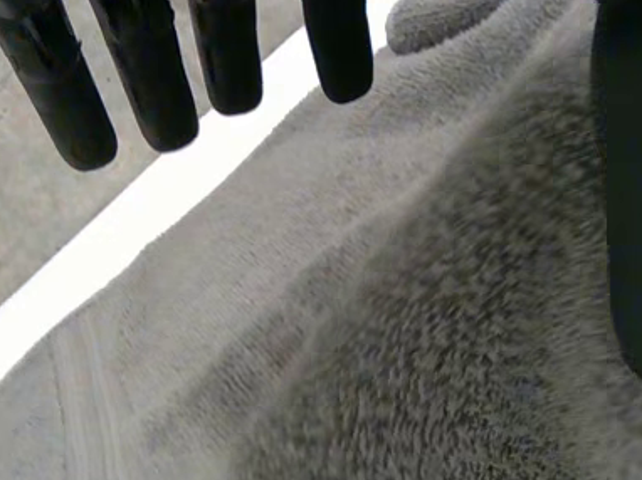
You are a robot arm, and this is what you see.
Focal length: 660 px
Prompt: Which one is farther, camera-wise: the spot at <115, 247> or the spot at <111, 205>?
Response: the spot at <111, 205>

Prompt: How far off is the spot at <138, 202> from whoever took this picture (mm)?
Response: 604mm

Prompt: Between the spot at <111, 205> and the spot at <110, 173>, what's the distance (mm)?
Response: 33mm

